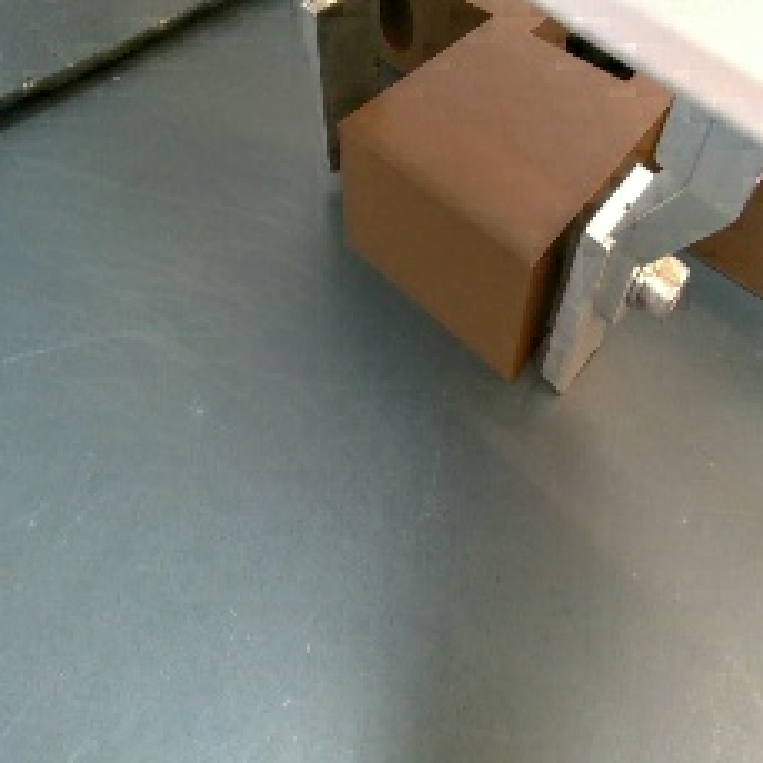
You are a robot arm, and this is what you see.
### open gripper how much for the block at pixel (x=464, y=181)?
58 mm

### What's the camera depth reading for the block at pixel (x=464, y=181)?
122 mm

